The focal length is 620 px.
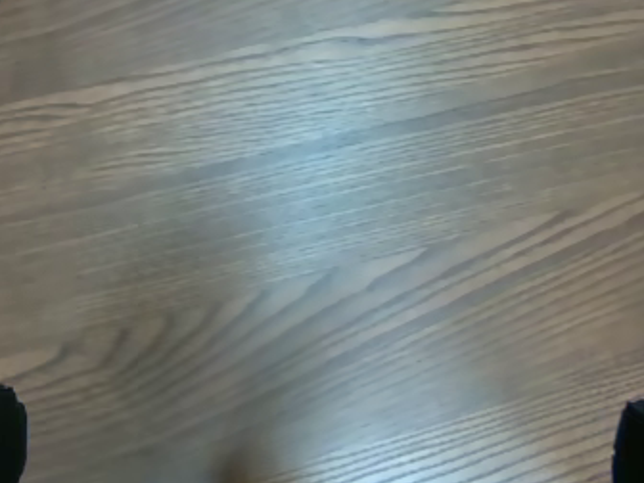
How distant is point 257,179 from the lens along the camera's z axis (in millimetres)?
423

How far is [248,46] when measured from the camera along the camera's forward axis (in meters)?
0.421

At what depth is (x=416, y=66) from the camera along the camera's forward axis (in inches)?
17.13

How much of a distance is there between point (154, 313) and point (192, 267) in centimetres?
3.9

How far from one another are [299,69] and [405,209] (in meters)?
0.122

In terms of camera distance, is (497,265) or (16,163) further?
(497,265)

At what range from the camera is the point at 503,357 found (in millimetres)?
445

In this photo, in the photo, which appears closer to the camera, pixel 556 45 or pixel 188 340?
pixel 188 340

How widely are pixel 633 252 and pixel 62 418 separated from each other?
1.357 feet

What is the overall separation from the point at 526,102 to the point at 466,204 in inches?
3.43

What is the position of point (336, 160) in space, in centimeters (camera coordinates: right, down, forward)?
(1.0, -5.7, 42.9)

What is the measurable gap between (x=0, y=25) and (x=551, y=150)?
389 mm

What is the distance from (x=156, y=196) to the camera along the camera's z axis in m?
0.415

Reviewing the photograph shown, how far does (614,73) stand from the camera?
0.453m

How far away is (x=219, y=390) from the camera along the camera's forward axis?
0.422 m

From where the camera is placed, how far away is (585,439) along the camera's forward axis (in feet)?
1.486

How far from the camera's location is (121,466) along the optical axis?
41.5 centimetres

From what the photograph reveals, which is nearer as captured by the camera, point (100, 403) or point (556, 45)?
point (100, 403)

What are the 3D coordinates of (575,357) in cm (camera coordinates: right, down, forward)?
(18.3, 8.3, 45.2)

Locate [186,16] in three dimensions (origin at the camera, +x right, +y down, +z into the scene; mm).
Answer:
(-92, -154, 416)

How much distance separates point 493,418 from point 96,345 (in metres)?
0.276
